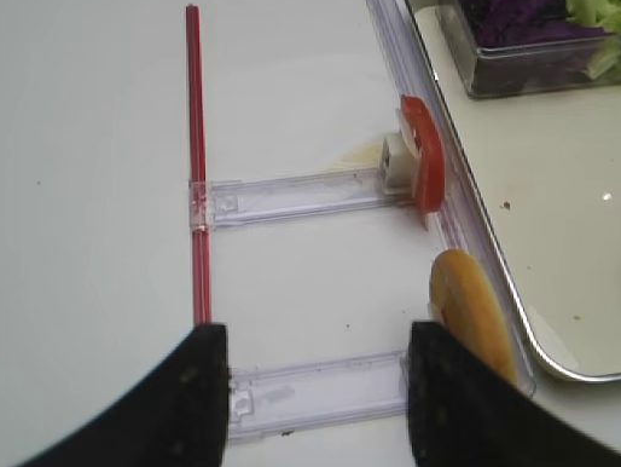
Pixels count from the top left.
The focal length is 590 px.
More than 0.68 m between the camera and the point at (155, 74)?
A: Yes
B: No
B

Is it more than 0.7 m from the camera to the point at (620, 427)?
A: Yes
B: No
B

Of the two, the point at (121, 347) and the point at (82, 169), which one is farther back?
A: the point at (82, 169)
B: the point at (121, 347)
A

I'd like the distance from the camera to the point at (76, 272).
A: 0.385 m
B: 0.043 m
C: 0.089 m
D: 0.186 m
A

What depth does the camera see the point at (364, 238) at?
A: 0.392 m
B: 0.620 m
A

